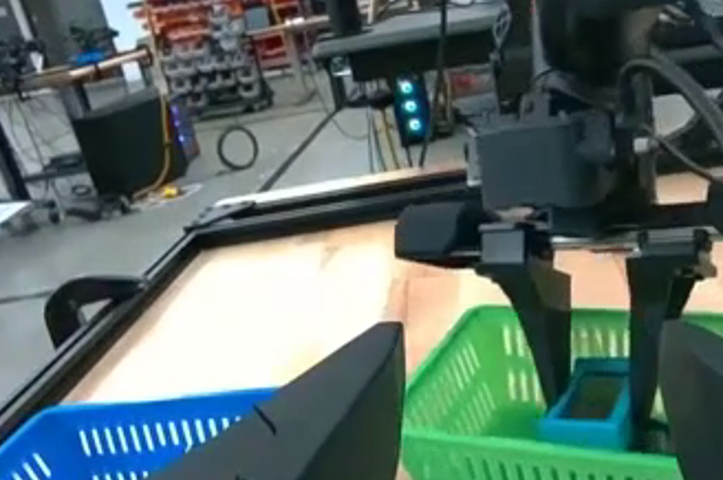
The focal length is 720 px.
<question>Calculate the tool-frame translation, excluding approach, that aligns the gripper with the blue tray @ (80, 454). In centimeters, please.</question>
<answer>20.3 cm left; 17.1 cm down</answer>
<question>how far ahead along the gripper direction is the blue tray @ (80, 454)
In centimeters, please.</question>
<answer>Roughly 19.0 cm</answer>
